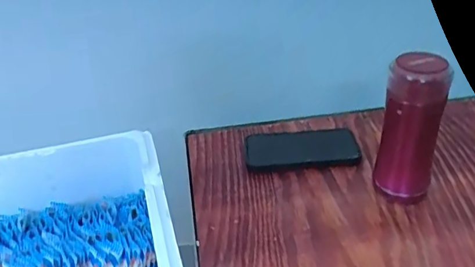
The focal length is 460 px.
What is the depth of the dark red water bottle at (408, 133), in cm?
55.1
